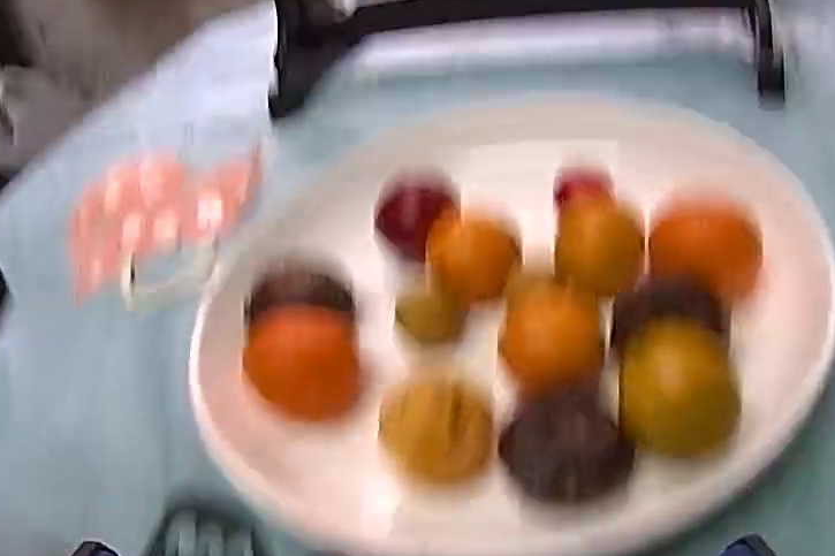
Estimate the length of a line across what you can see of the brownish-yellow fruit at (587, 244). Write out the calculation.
Actual size ~ 3.5 cm
Endpoints: (555, 241), (644, 251)
Apparent size = sqrt((644 - 555)**2 + (251 - 241)**2) = 90 px
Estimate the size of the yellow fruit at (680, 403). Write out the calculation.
Actual size ~ 4.1 cm
Endpoints: (680, 320), (680, 457)
Apparent size = 457 - 320 = 137 px
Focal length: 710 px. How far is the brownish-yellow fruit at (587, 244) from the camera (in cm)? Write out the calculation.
Distance = focal length * actual size / apparent size = 710 * 3.5 / 90 = 27.6 cm
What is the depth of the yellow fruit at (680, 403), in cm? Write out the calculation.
Distance = focal length * actual size / apparent size = 710 * 4.1 / 137 = 21.2 cm
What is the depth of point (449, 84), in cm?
46.2
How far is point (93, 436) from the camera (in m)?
0.305
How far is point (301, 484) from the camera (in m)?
0.241
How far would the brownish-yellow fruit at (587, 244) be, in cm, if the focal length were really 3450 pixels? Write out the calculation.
Distance = focal length * actual size / apparent size = 3450 * 3.5 / 90 = 134.2 cm
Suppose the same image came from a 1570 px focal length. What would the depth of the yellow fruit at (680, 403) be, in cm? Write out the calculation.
Distance = focal length * actual size / apparent size = 1570 * 4.1 / 137 = 47.0 cm
